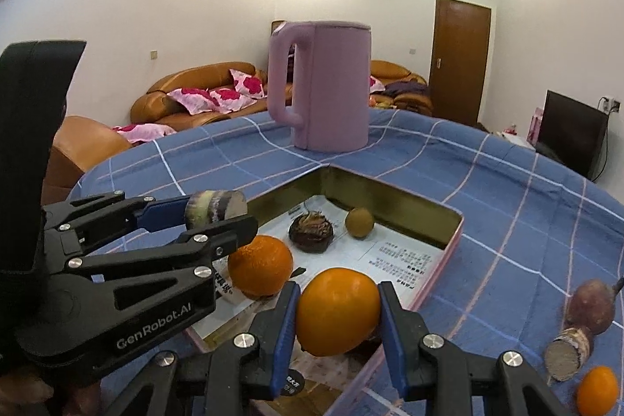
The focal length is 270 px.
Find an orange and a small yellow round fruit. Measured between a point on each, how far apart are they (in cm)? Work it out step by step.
Orange: at (338, 310), depth ~ 9.7 cm
Small yellow round fruit: at (358, 222), depth ~ 23.7 cm
Difference across the image ~ 3.6 cm
Depth difference = 23.7 - 9.7 = 14.0 cm
Straight-line distance = sqrt(difference across the image**2 + depth difference**2) = sqrt(3.6**2 + 14.0**2) = 14.5 cm
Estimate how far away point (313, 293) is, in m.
0.10
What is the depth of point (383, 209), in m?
0.26
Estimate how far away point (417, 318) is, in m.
0.09
